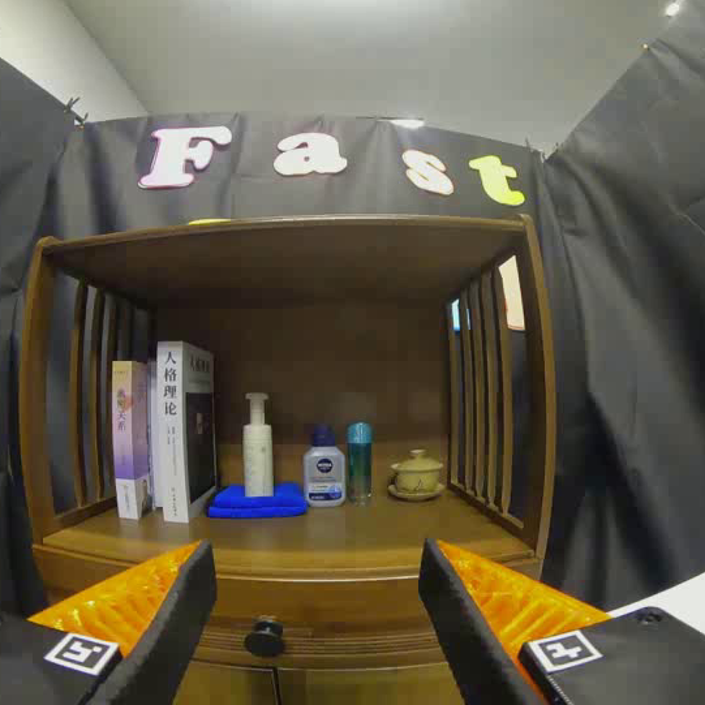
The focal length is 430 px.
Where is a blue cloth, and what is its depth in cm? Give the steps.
Location: (230, 506)
Edges: (212, 504), (303, 497)
Size in pixels = √((303 − 212)² + (504 − 497)²) = 91 px
Real size ≈ 12.6 cm
Depth = focal length × real size ÷ size in pixels = 430 × 12.6 ÷ 91 = 59.5 cm
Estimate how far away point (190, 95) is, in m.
1.60
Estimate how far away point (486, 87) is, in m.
1.54
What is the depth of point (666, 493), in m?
0.74
